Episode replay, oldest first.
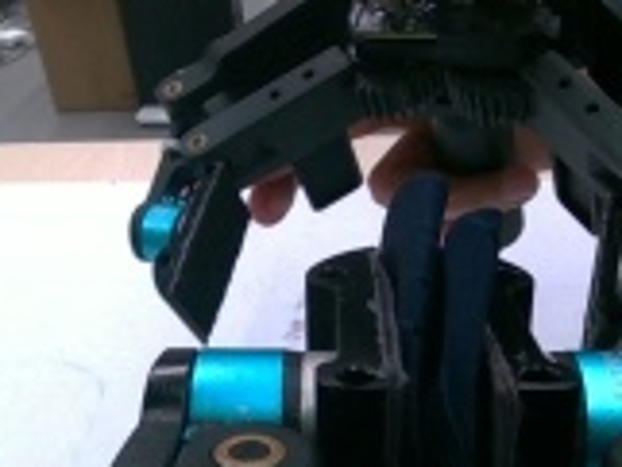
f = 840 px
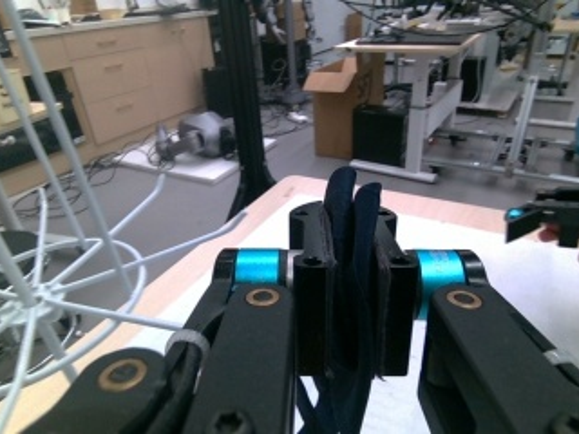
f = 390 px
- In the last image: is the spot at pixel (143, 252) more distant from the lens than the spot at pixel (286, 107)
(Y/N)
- N
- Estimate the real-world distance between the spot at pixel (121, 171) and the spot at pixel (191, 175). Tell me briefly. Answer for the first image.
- ~45.1 centimeters
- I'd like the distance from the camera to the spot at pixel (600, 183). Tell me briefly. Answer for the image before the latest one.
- Depth: 18.8 centimeters.
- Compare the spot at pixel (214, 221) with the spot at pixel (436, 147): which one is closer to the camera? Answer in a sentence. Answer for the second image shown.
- The spot at pixel (214, 221) is closest.
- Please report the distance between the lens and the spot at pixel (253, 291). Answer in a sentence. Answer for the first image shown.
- The spot at pixel (253, 291) sits about 47.0 centimeters away.
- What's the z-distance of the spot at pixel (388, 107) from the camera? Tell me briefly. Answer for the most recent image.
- Maybe 219.9 centimeters.
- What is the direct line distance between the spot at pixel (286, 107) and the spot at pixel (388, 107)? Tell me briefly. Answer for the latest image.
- ~142.2 centimeters
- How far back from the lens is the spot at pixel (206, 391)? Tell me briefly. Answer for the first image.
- Looks like 8.6 centimeters.
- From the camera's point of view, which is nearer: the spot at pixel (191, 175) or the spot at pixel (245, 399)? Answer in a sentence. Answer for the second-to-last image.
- The spot at pixel (245, 399) is closer.
